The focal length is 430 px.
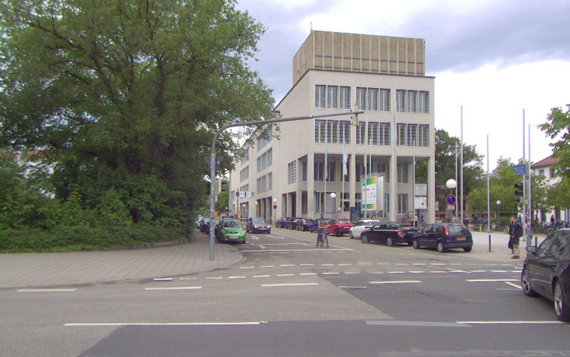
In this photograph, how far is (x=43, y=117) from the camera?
26.4 metres

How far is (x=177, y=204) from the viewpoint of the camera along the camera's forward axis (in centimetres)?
2454

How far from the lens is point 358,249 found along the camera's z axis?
2083 cm

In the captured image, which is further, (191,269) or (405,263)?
(405,263)

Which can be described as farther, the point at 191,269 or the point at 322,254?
the point at 322,254

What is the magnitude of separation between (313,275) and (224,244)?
1233cm

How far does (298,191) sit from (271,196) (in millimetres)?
15886

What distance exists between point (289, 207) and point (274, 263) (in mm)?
49395

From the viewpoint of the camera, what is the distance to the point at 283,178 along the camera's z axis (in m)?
66.2

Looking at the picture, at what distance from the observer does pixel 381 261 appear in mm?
15287

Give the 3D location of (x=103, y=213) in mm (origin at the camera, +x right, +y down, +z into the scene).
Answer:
(-8497, 1554, 19371)

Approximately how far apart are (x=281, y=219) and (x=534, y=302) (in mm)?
49708

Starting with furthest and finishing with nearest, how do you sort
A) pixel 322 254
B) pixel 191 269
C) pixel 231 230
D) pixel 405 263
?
1. pixel 231 230
2. pixel 322 254
3. pixel 405 263
4. pixel 191 269

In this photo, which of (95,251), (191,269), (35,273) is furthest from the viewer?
(95,251)

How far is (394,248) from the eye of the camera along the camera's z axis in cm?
2218

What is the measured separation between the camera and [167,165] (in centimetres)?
2574

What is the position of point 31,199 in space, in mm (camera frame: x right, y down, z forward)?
(-10652, 816, 17217)

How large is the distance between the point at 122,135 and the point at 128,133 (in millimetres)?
1150

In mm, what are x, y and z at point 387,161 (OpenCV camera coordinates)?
(13091, -2073, 56681)

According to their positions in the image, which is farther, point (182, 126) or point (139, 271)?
point (182, 126)

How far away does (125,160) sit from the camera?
24.3m

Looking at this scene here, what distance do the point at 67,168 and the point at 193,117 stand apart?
311 inches

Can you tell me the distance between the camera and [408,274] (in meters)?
11.8
